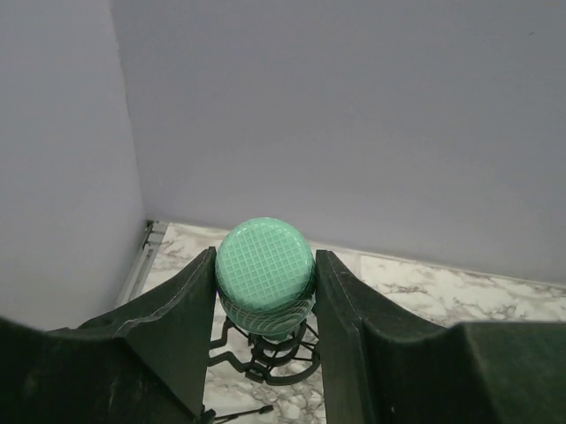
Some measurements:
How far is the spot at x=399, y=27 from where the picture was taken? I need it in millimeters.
467 millimeters or so.
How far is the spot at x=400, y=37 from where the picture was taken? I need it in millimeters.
475 millimeters or so.
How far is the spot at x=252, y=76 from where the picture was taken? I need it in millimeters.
529 millimeters or so.
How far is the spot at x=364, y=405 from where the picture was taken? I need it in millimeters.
67 millimeters or so.
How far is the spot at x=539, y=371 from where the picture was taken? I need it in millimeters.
31 millimeters or so.
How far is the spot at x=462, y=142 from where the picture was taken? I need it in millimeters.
586 millimeters or so.
